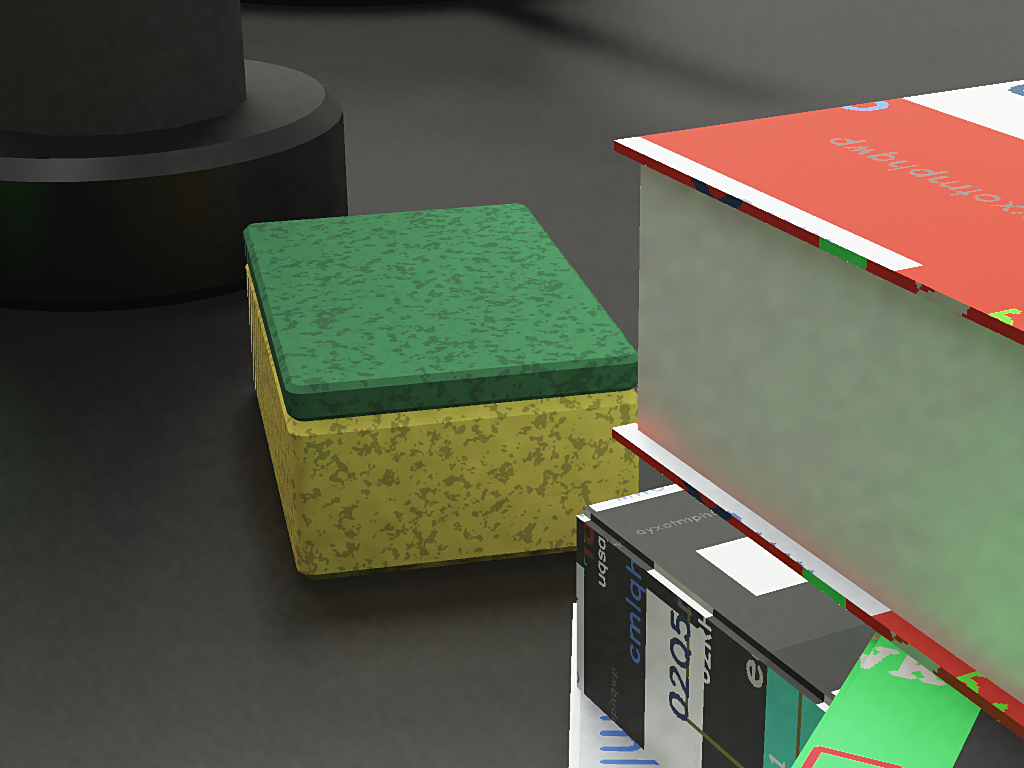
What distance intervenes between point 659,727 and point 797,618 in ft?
0.091

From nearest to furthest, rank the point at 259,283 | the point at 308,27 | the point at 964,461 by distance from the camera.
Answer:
the point at 964,461, the point at 259,283, the point at 308,27

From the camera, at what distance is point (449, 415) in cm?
29.4

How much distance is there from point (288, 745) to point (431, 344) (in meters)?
0.074

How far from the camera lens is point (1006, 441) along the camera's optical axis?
0.441 feet

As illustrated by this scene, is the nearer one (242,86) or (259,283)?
(259,283)

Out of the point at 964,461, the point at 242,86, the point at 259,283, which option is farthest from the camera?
the point at 242,86

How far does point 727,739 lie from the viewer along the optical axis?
0.717 feet

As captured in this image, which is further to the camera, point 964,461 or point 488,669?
point 488,669

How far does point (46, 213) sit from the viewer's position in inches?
15.98

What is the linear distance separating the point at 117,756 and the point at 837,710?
14.2 centimetres

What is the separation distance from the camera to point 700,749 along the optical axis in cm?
22.5

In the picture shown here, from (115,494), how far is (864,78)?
35.7 cm

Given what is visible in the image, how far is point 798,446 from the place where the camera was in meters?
0.159

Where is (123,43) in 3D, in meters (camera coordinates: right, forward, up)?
(-0.086, 0.417, 0.075)

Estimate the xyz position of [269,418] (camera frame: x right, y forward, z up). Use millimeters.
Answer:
(-43, 335, -6)

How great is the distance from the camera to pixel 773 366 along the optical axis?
0.161 meters

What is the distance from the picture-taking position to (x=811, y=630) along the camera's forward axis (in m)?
0.213

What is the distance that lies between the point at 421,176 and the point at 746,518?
1.172 feet

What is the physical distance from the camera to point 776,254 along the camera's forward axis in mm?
157

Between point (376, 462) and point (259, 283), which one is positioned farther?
point (259, 283)

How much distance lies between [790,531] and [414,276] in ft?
0.584

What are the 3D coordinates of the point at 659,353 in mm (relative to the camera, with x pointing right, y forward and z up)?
(14, 178, 3)
